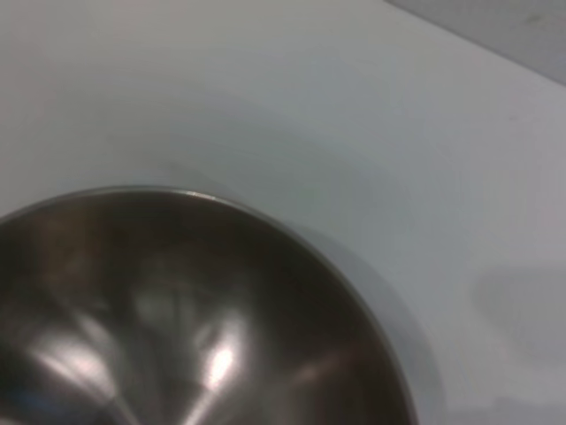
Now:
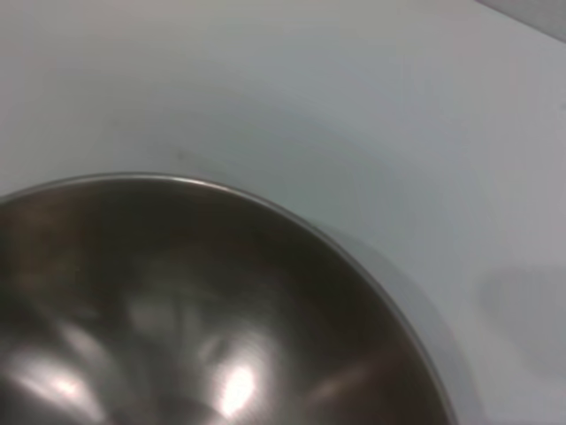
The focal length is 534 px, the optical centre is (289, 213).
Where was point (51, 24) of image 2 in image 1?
[50, 46]
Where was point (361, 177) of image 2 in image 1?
[332, 183]
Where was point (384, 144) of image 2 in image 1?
[353, 153]
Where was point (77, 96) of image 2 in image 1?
[75, 113]
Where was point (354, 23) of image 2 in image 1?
[325, 44]
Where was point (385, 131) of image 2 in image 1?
[353, 141]
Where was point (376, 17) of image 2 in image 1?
[345, 38]
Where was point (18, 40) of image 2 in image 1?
[19, 61]
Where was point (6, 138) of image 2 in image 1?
[12, 152]
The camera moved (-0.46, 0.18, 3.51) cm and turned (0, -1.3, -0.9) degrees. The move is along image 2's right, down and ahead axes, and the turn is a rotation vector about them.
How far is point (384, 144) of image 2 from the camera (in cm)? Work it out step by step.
Same point in image 1: (353, 153)
Lens distortion: small
Without the rotation = (353, 153) rotated by (0, 1.3, 0.9) degrees = (366, 154)
Shift in x = 366 - 384 = -18 px
Pixels from centre = 366 - 289 = 77 px
Depth = (focal length * move right - pixels from centre * move ahead) / shift = (534 * (-0.46) - 77 * 3.51) / (-18) = (-245.64 - 270.27) / (-18) = -515.91 / (-18) = 28.7 cm
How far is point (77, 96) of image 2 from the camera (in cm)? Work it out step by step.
Same point in image 1: (75, 113)
Lens distortion: small
Without the rotation = (75, 113) rotated by (0, 1.3, 0.9) degrees = (91, 111)
Shift in y = 111 - 96 = 15 px
Pixels from centre = 111 - 213 = -102 px
Depth = (focal length * move down - pixels from centre * move ahead) / shift = (534 * 0.18 - (-102) * 3.51) / 15 = (96.12 - (-358.02)) / 15 = 454.14 / 15 = 30.3 cm
